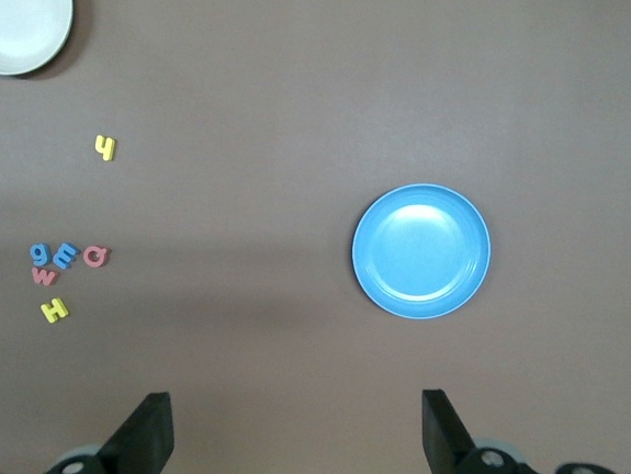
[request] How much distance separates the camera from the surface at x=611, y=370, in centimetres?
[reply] roughly 62.8 cm
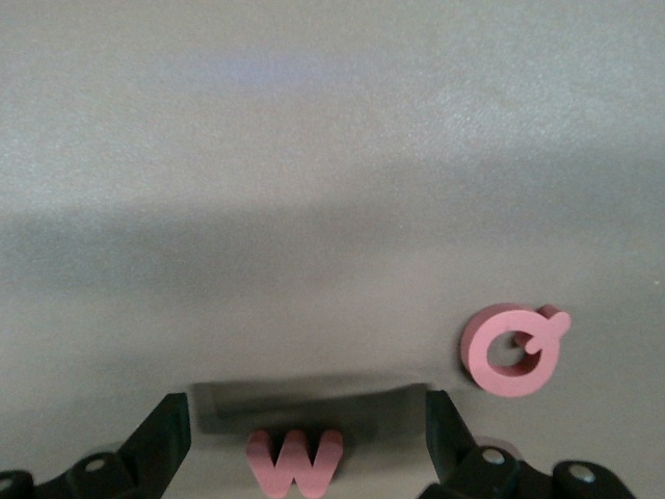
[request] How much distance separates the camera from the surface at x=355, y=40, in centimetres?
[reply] roughly 12.8 cm
